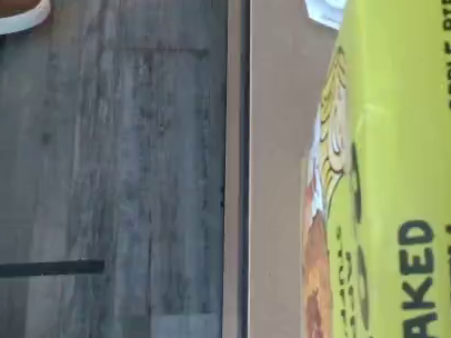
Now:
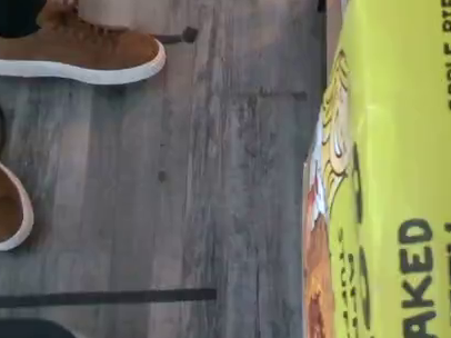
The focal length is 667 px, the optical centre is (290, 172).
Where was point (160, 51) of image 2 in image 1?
[44, 0]
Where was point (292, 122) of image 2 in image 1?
[192, 81]
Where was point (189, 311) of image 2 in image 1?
[73, 285]
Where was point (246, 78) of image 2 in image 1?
[142, 32]
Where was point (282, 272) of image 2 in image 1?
[177, 242]
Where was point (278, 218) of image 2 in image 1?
[174, 184]
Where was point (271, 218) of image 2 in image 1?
[167, 184]
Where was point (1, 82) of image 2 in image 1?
out of view
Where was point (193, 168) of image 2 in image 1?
[81, 129]
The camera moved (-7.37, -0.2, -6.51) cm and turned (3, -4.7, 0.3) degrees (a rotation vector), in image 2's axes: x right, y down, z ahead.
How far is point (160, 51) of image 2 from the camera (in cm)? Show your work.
Same point in image 1: (44, 0)
Lens distortion: small
Corrected for the turn = (44, 0) rotated by (-3, 4.7, -0.3) degrees = (106, 42)
Disparity in x = 106 − 160 = -54 px
Pixels from centre = 106 − 290 = -184 px
Depth = (focal length × move right − pixels from centre × move ahead) / disparity = (667 × (-7.37) − (-184) × (-6.51)) / (-54) = (-4915.79 − 1197.84) / (-54) = -6113.63 / (-54) = 113.2 cm
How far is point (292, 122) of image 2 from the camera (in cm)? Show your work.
Same point in image 1: (192, 81)
Lens distortion: small
Corrected for the turn = (192, 81) rotated by (-3, 4.7, -0.3) degrees = (247, 117)
Disparity in x = 247 − 292 = -45 px
Pixels from centre = 247 − 290 = -43 px
Depth = (focal length × move right − pixels from centre × move ahead) / disparity = (667 × (-7.37) − (-43) × (-6.51)) / (-45) = (-4915.79 − 279.93) / (-45) = -5195.72 / (-45) = 115.5 cm
